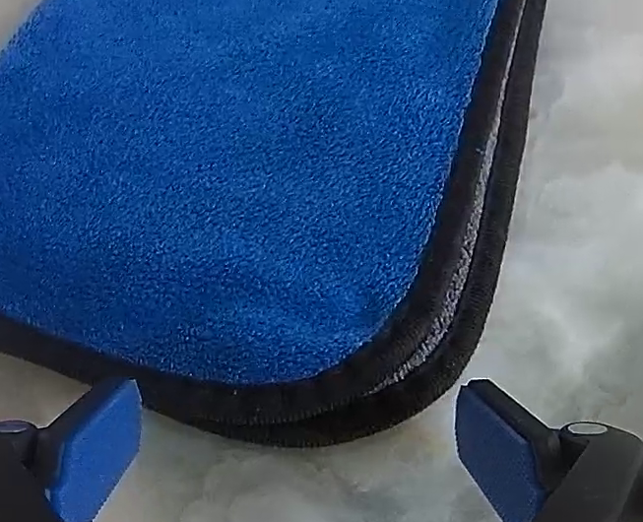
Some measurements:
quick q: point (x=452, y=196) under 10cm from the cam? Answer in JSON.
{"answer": false}
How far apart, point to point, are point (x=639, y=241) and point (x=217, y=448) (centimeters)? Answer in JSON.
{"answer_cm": 13.1}
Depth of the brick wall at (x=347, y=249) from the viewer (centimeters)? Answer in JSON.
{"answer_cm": null}
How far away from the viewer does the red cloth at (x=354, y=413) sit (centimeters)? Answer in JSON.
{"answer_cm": null}
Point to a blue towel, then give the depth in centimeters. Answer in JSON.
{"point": [236, 122], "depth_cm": 22.2}
